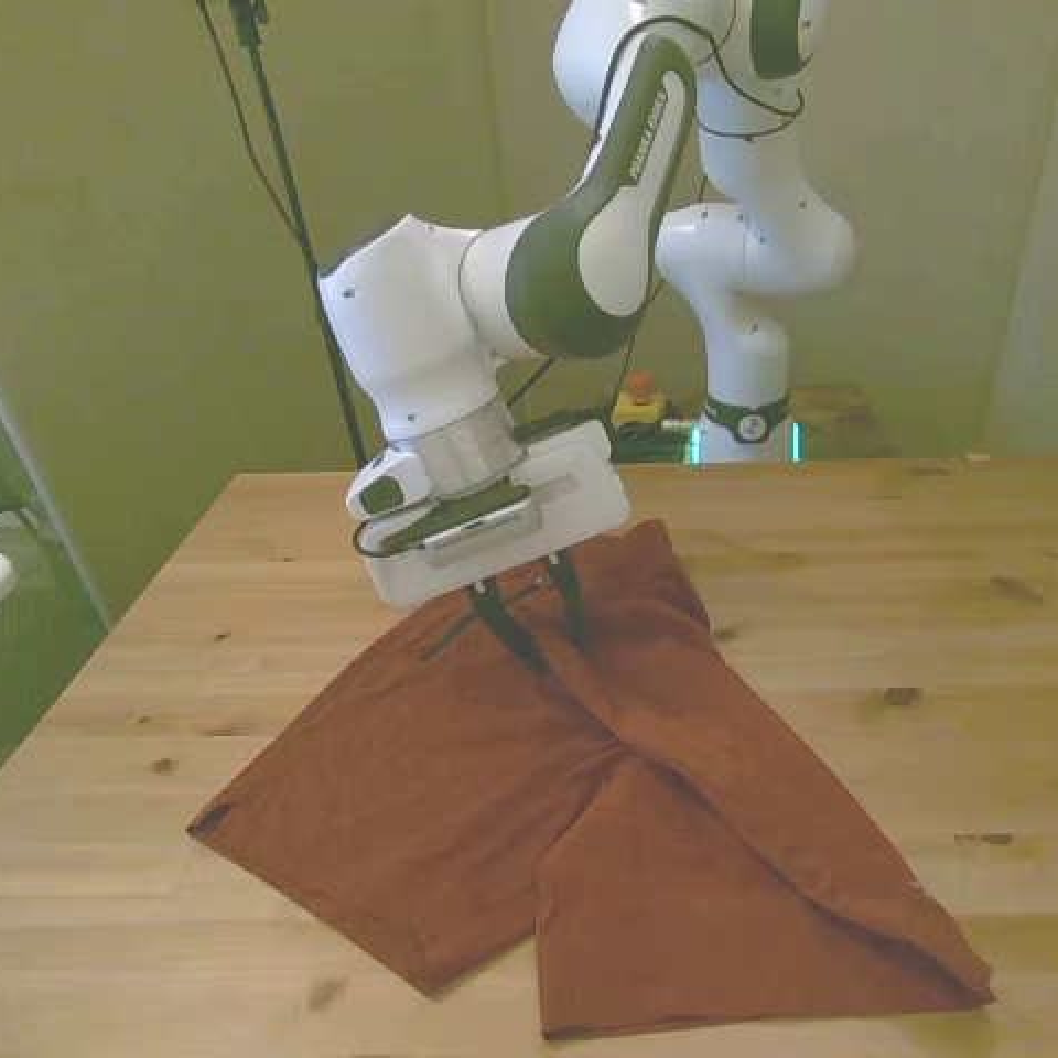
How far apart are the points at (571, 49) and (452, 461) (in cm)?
32.8
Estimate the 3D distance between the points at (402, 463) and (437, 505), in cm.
4.6
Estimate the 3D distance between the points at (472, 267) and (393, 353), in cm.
8.6
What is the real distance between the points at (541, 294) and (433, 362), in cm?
8.6
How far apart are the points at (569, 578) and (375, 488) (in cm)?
16.2
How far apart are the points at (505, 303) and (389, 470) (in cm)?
14.1
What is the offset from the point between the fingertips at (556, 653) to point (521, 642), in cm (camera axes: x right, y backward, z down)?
-2.7, 2.0, -1.2
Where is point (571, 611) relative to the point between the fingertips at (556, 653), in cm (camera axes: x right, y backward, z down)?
1.4, 2.7, -3.7
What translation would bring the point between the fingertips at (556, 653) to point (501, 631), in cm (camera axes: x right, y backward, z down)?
-4.2, 2.6, -2.1
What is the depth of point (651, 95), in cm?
59.1
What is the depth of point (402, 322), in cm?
54.8
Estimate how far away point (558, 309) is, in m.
0.539
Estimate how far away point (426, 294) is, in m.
0.554
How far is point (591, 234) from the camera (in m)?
0.537
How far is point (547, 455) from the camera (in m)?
0.619
